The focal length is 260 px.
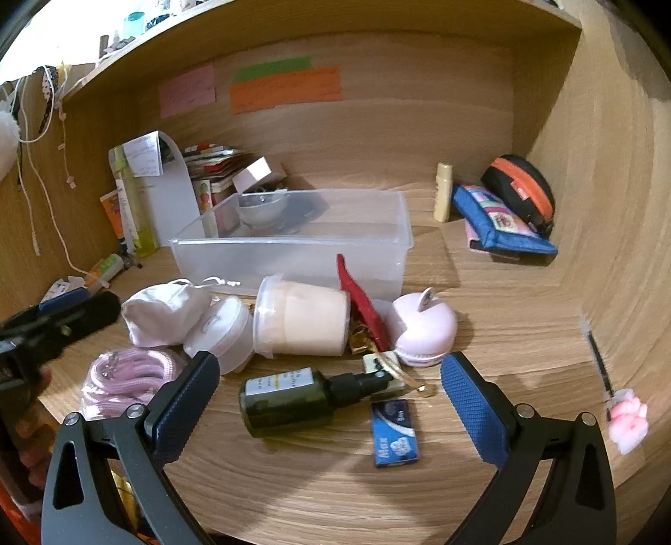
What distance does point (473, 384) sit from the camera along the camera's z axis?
7.6 centimetres

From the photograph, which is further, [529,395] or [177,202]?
[177,202]

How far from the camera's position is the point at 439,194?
0.41 meters

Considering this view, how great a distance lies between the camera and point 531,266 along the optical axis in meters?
0.31

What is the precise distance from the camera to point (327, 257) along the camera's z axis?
0.24 metres

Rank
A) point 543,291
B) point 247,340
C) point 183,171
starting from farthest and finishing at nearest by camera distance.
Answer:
point 183,171 > point 543,291 > point 247,340

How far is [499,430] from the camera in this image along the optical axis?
55 millimetres

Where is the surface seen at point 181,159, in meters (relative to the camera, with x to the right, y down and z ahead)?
(-0.236, -0.177, 0.333)

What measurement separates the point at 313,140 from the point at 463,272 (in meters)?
0.34

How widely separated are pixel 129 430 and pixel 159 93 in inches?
25.00

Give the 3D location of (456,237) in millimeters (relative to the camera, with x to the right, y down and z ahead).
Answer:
(190, -56, 385)

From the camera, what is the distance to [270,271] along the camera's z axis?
0.854 ft

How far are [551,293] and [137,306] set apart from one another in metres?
0.43

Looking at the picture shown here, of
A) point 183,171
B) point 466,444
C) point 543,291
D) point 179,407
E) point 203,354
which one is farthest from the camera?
point 183,171

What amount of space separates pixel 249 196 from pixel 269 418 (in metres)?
0.34

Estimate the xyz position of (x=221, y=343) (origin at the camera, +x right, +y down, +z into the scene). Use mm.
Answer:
(-84, 52, 178)

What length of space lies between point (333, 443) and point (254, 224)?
354 millimetres

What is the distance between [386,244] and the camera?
218mm

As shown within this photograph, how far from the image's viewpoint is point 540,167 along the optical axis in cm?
29.5

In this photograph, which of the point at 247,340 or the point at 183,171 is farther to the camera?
the point at 183,171

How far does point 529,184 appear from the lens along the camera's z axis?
0.27 m

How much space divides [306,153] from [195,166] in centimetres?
19.8

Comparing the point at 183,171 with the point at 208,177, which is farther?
the point at 208,177
